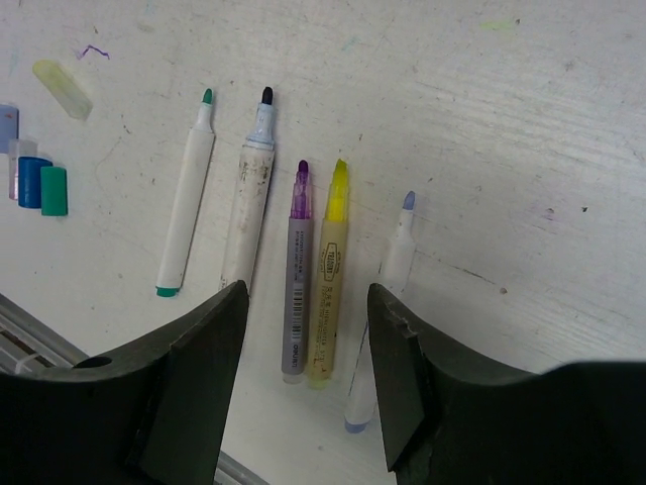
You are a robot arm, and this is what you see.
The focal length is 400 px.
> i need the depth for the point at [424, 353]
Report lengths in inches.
The depth is 3.3 inches.
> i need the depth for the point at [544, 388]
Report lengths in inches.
The depth is 1.5 inches.
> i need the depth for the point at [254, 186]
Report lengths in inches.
The depth is 7.0 inches.
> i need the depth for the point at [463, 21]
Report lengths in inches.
The depth is 5.7 inches.
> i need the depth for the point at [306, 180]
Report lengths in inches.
The depth is 6.9 inches.
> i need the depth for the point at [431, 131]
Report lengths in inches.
The depth is 6.2 inches.
